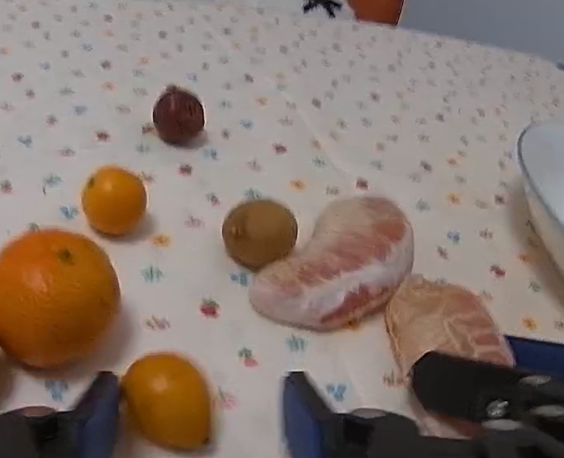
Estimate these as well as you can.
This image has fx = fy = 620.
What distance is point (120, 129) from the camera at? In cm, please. approximately 29.0 cm
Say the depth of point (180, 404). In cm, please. approximately 15.4 cm
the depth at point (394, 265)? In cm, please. approximately 22.5 cm
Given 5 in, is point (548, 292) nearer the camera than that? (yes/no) no
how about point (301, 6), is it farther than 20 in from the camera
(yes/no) yes
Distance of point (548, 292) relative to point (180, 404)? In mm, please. approximately 191 mm
